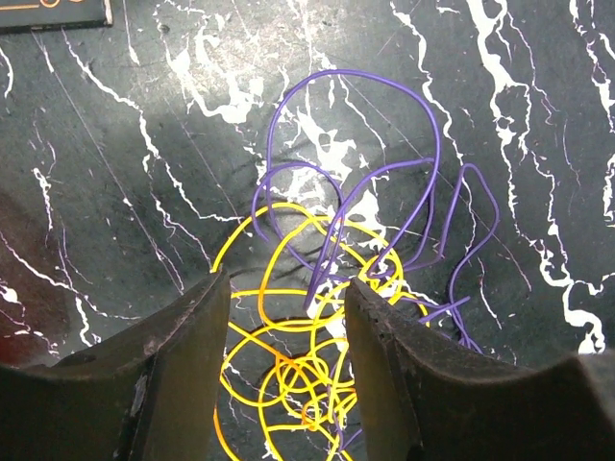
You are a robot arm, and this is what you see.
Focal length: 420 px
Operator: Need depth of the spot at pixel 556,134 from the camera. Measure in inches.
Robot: 9
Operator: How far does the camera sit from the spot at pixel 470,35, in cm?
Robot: 21
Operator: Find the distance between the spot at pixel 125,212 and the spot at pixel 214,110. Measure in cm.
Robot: 6
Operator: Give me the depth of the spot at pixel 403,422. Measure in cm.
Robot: 7
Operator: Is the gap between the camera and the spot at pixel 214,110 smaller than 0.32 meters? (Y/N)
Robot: Y
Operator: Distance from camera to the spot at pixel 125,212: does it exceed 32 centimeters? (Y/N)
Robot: N
